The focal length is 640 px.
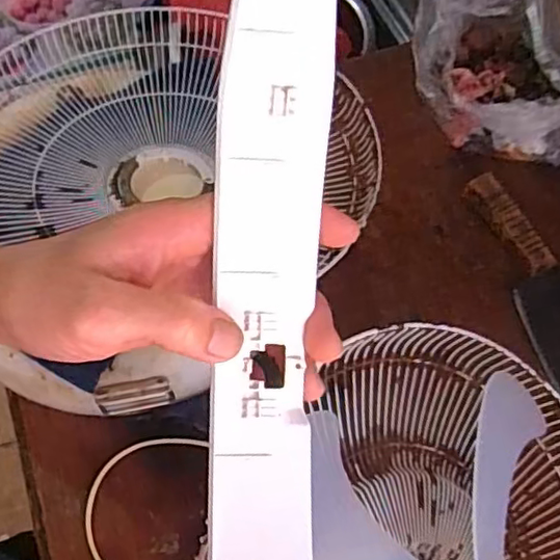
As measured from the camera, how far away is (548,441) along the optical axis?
564 millimetres

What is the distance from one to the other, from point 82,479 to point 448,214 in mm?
519

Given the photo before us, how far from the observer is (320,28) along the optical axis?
25.2 centimetres

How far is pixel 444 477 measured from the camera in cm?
51.1

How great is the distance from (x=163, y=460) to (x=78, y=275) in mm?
439

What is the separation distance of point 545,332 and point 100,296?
59.8 cm

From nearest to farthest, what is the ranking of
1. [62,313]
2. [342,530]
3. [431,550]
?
[62,313], [342,530], [431,550]

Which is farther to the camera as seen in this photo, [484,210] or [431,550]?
[484,210]

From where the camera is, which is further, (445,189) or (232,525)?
(445,189)

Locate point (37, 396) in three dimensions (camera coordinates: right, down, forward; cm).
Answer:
(-25.1, 12.1, 64.9)

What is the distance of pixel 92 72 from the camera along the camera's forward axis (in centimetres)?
80.0

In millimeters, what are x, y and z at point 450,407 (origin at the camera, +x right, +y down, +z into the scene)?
(141, 107, 529)

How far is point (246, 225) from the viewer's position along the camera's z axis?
10.87 inches

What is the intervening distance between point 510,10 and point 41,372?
72.0 cm

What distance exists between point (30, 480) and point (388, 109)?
0.637 meters

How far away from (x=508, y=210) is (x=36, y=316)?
0.640 meters

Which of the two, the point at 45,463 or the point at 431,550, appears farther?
the point at 45,463

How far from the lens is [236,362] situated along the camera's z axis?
11.08 inches

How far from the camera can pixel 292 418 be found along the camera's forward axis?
284mm

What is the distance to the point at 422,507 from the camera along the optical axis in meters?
0.485

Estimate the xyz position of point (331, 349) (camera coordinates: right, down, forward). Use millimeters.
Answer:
(23, 32, 292)

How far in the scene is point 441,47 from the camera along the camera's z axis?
86.5cm

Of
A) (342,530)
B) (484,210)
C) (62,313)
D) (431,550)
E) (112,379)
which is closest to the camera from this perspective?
(62,313)
